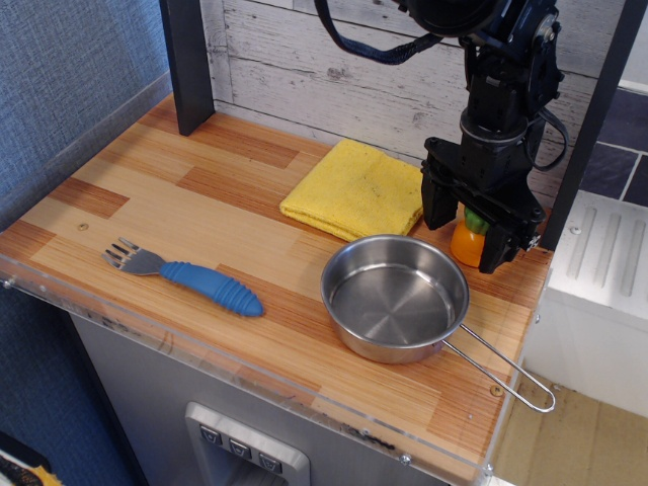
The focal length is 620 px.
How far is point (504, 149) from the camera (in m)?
0.375
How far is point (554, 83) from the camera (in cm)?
35.9
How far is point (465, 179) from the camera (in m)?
0.405
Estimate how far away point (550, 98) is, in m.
0.366
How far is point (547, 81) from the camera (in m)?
0.348
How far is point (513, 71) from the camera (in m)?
0.349
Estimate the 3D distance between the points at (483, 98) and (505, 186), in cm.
6.8
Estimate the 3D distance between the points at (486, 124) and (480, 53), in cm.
4.2
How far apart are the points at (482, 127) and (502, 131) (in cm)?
1.3
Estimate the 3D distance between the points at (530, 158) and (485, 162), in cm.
4.0
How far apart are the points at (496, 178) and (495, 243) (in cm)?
4.3
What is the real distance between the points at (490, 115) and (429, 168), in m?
0.082
